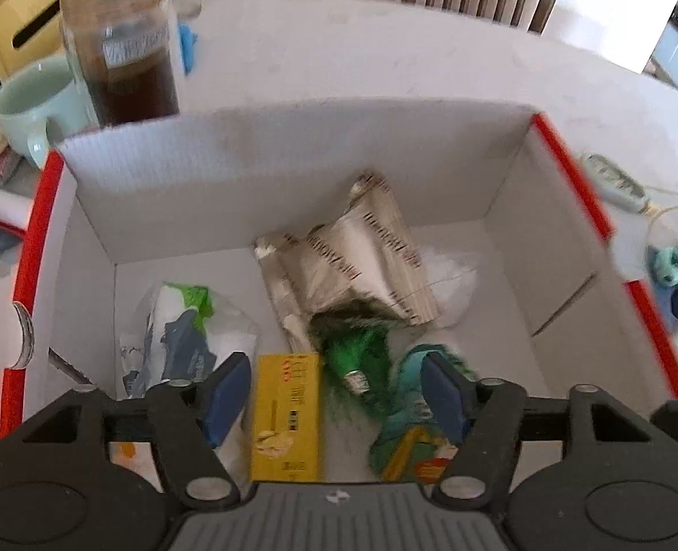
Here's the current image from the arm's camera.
[request] Does the spot at (564, 285) lie farther from the camera than the spot at (29, 267)? True or false?
[reply] True.
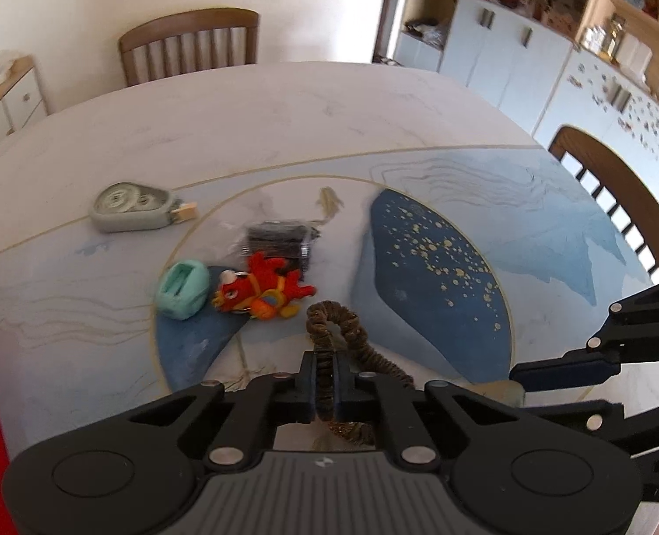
[request] Does the spot at (336, 181) lie farther from the camera than the spot at (488, 353)? True or false?
[reply] True.
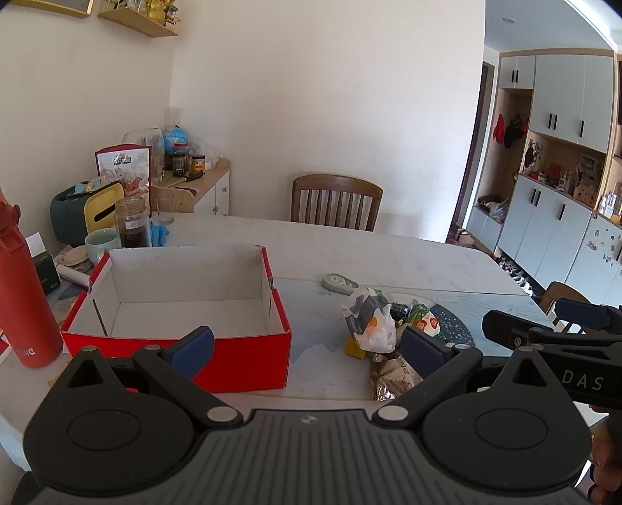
[request] Does the spot at (241, 124) lie farther from the camera than the spot at (511, 145)? True or false?
[reply] False.
